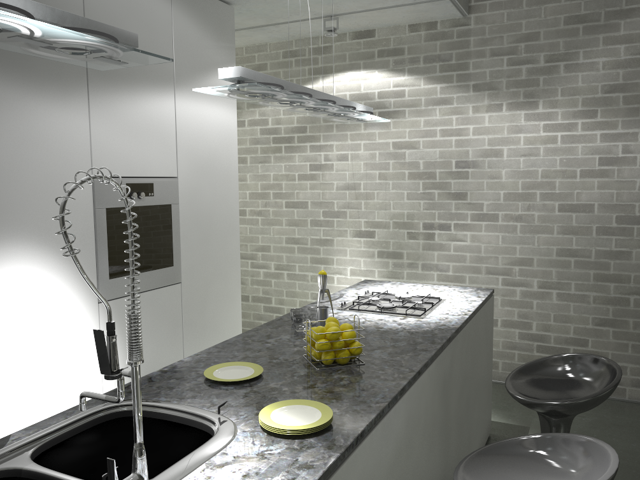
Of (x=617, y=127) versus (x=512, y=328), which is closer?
(x=617, y=127)

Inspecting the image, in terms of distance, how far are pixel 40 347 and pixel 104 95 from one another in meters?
1.39

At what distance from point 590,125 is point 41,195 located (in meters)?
3.74

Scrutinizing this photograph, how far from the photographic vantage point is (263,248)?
5593 mm

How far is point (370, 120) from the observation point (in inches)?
129

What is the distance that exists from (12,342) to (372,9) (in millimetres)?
3361

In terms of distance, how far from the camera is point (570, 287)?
439 centimetres

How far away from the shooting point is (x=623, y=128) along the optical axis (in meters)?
4.13

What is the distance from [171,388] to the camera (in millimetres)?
1950

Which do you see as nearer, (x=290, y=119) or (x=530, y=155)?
(x=530, y=155)

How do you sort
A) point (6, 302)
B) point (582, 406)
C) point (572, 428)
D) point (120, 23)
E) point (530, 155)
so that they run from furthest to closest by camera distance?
point (530, 155), point (572, 428), point (120, 23), point (6, 302), point (582, 406)

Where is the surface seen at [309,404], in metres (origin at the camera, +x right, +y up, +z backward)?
(-0.03, -0.50, -1.73)

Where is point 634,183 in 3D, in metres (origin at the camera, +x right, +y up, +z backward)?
(2.31, 0.41, -4.13)

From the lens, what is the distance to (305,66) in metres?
5.20

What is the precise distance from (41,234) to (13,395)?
78cm

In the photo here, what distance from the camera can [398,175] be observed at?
4.91 meters

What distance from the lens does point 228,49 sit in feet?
13.6

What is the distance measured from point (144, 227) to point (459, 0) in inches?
112

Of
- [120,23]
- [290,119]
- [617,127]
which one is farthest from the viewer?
[290,119]

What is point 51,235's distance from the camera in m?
2.87

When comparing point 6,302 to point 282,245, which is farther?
point 282,245

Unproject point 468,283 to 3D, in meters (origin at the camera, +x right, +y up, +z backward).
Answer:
(1.24, -0.37, -4.74)

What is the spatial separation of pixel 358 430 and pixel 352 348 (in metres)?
0.58
